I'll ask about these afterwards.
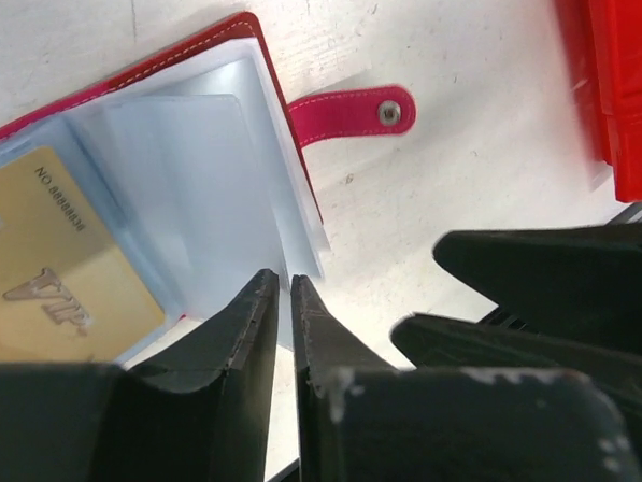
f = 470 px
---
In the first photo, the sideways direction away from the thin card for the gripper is right.
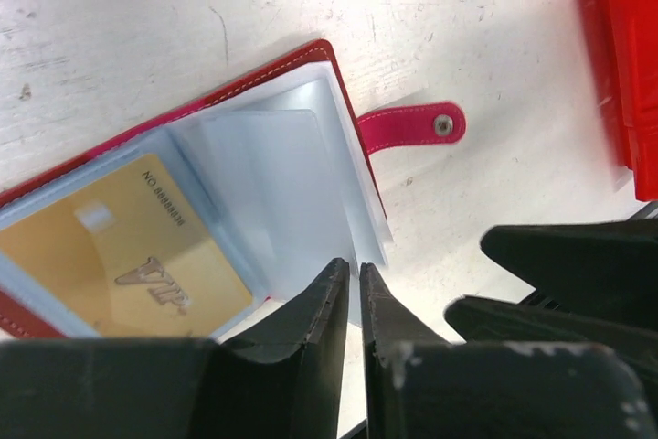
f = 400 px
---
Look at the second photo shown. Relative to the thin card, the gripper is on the right.
